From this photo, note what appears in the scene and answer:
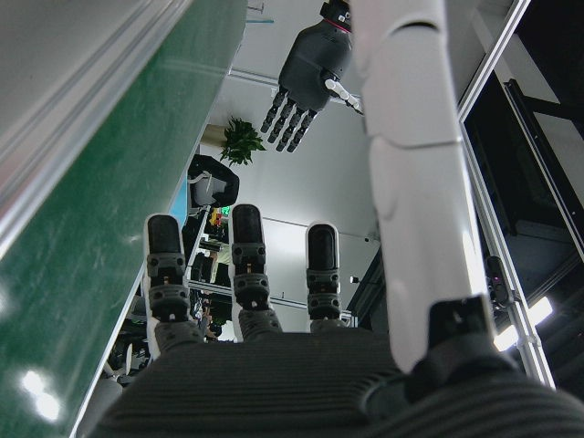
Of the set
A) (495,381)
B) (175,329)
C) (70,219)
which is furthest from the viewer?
(70,219)

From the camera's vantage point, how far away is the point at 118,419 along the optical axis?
0.08 m

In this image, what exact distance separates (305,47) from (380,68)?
72.1 centimetres

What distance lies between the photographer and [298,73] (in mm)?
779

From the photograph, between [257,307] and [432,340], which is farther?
[257,307]

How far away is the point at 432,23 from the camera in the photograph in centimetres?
9.3

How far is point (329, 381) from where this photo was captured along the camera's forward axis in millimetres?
83

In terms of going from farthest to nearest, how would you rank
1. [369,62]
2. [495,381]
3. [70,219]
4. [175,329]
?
[70,219], [175,329], [369,62], [495,381]

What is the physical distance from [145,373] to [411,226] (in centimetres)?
6.3

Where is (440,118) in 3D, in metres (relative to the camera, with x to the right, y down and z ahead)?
(0.030, -0.021, 0.086)

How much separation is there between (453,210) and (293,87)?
2.479 ft

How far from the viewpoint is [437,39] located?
0.09 meters

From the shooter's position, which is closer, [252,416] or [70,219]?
[252,416]

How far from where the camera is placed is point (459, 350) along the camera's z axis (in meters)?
0.07

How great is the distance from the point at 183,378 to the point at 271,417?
2.2cm

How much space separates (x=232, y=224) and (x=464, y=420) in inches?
6.41

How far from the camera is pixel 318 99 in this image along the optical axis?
2.623 ft

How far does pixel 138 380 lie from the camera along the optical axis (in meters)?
0.09

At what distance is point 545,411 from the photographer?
0.202 feet

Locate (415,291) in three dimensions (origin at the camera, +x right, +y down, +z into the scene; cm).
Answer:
(2.3, 1.3, 7.9)

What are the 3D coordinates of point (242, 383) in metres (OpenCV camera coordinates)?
(-0.010, 0.032, 0.084)
